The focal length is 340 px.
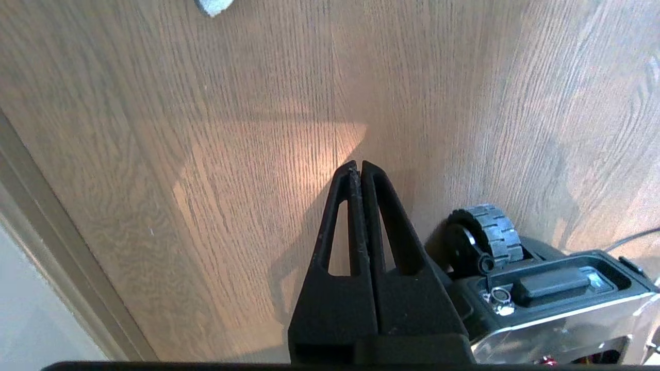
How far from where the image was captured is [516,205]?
636 mm

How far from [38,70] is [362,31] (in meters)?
0.354

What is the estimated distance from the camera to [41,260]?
39.6 cm

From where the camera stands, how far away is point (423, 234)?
615 mm

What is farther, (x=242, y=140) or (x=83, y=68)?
(x=242, y=140)

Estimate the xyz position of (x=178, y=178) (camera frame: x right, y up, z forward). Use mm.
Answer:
(-204, 19, 454)

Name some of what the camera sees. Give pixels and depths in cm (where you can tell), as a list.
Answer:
- wheel [487, 234]: 50.6 cm
- cloth [212, 5]

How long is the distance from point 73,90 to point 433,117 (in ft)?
1.485

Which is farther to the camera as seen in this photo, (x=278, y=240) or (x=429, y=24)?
(x=278, y=240)

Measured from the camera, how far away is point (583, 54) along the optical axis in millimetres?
490

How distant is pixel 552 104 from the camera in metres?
0.528

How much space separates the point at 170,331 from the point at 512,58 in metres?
0.716

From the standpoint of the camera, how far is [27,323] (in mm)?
375

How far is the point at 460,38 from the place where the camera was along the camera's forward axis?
1.435 ft

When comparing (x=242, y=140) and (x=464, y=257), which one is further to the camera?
(x=464, y=257)

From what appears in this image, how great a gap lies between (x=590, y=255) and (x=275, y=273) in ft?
1.567

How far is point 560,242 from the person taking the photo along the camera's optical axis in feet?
2.386

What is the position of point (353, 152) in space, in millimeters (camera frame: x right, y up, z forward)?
(36, 58, 497)
